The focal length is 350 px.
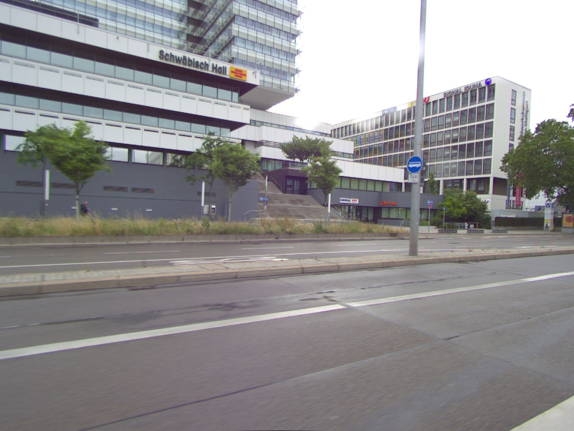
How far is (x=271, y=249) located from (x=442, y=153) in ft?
232

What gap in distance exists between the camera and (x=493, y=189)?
233 ft

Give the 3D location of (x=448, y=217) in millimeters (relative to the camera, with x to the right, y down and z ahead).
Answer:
(27149, 242, 60079)

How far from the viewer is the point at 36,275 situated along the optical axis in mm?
6557

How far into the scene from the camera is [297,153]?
206ft

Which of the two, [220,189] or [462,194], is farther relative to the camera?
[462,194]

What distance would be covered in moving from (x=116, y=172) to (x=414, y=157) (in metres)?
33.0

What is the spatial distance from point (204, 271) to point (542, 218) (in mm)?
56540

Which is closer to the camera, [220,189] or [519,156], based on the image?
[220,189]

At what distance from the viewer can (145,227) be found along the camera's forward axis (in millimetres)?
18768

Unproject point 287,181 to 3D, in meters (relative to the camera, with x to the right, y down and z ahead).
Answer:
(-0.02, -5.27, 57.58)

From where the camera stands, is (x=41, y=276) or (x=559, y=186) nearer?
(x=41, y=276)

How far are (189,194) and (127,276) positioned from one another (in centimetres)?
3506

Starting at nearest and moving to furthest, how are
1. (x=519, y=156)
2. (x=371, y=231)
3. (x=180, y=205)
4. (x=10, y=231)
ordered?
(x=10, y=231) < (x=371, y=231) < (x=180, y=205) < (x=519, y=156)

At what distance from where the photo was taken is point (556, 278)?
362 inches

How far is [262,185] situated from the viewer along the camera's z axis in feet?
187

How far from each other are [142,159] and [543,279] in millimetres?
37563

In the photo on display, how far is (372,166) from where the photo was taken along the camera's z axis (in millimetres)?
57790

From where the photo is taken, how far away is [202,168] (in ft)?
137

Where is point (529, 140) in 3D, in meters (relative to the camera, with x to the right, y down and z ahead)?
(32.11, -9.48, 47.44)

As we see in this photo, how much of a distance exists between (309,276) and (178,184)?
34.4 metres

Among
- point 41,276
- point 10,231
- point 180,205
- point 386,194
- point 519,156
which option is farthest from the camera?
point 386,194

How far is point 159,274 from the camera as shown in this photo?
24.2 feet
